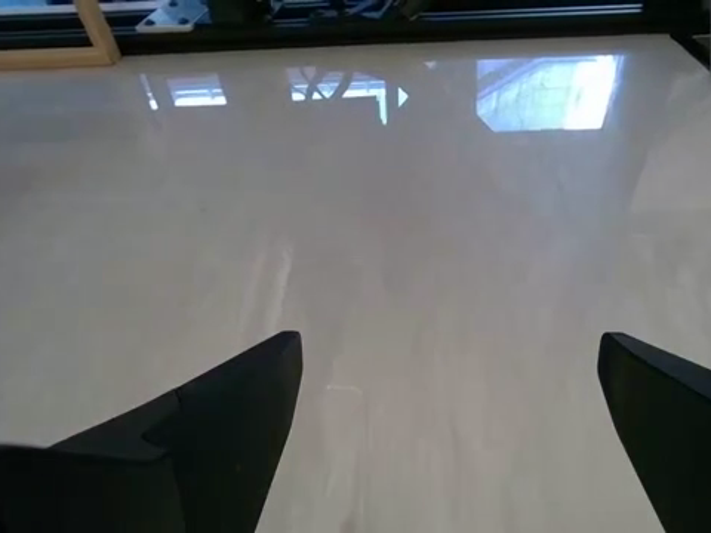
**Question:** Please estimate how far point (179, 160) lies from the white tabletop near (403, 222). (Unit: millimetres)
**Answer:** 150

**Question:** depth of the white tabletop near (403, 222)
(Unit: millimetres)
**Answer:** 239

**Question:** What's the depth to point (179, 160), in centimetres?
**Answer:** 30.0

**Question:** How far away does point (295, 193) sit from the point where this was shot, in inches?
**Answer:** 10.4

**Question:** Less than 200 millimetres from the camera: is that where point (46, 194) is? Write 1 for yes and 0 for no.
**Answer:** 0

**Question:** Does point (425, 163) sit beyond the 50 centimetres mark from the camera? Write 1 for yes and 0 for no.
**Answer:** 0

